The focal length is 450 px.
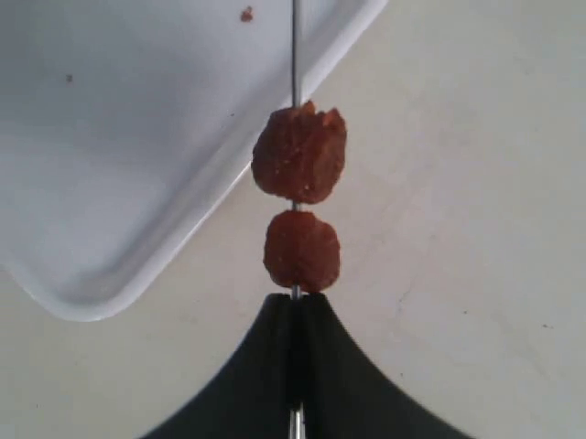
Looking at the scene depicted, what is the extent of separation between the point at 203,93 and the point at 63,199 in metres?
0.076

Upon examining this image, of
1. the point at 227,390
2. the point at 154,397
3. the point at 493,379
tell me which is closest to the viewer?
the point at 227,390

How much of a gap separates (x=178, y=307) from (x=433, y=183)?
0.112m

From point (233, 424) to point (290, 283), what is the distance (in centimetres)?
5.0

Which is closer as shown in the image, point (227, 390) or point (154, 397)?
point (227, 390)

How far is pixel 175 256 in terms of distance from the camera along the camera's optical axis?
7.30 inches

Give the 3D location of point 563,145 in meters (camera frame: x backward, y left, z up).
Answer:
(-0.163, -0.097, 0.020)

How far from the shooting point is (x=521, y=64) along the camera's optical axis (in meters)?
0.168

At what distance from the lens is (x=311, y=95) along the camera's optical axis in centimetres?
18.1

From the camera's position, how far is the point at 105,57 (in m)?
0.198

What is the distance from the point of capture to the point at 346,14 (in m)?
0.180

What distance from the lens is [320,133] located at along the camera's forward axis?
107mm

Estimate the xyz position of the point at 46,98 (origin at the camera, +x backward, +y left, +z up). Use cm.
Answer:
(-20.2, 10.9, 4.5)

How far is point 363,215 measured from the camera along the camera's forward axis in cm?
17.3

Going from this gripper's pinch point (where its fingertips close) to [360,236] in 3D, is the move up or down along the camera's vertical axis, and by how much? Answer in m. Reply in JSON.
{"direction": "up", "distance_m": 0.020}

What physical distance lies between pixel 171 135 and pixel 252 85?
0.130ft

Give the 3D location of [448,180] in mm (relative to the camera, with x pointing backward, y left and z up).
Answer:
(-169, -58, 7)

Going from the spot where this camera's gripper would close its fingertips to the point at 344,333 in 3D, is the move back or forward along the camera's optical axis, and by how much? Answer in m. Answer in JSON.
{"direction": "back", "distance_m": 0.026}

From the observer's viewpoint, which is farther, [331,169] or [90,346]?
[90,346]

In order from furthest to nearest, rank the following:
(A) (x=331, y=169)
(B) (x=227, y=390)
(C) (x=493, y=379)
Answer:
1. (C) (x=493, y=379)
2. (A) (x=331, y=169)
3. (B) (x=227, y=390)

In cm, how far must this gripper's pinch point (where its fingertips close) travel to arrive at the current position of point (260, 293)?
5.9

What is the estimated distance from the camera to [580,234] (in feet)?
0.521

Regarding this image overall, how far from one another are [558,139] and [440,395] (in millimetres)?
101

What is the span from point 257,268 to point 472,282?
0.080 metres

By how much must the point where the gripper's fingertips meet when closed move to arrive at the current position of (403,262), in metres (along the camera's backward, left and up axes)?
(-0.049, -0.040, 0.011)

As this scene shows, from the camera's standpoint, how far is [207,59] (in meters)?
0.189
